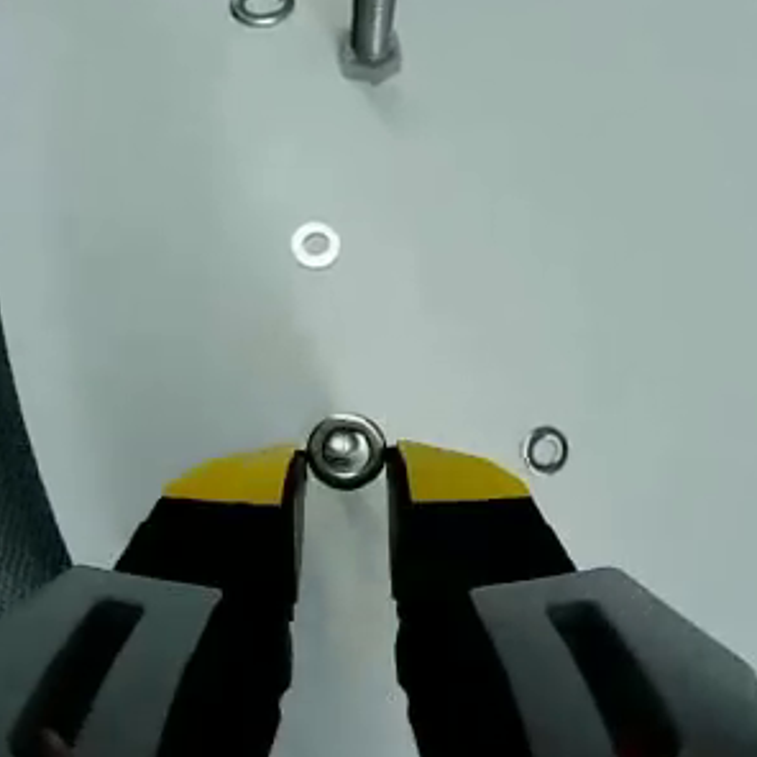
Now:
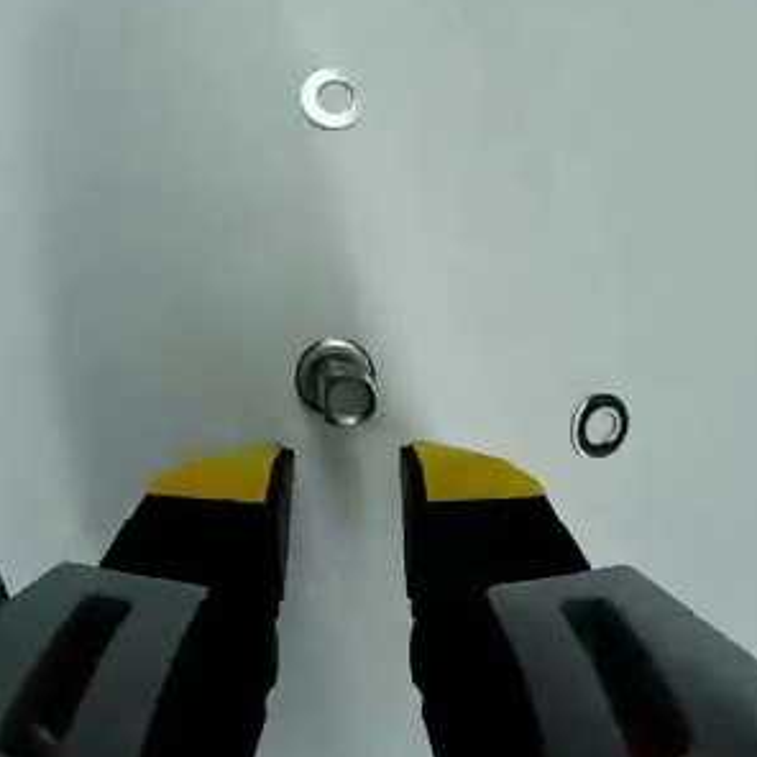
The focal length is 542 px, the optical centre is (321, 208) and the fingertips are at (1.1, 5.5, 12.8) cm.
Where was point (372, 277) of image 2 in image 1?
[359, 369]
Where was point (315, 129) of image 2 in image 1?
[304, 270]
